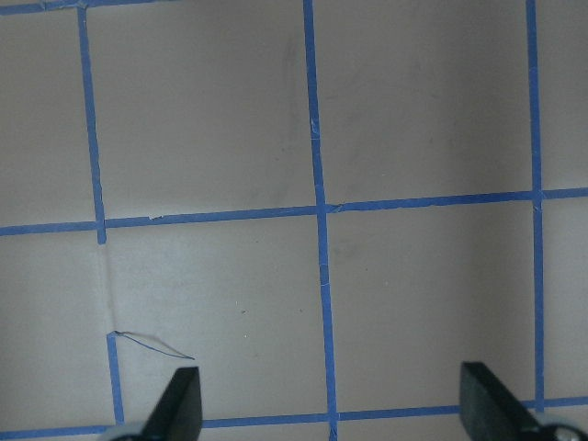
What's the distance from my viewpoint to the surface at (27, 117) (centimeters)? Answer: Roughly 46.8 cm.
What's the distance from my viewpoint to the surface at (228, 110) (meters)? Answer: Roughly 0.465 m.
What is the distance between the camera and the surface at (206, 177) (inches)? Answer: Roughly 18.6 in.
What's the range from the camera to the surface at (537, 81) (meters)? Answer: Roughly 0.460 m.
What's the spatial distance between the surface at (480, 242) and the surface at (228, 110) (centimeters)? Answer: Roughly 31.4 cm.
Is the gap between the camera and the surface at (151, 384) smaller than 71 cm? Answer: Yep.
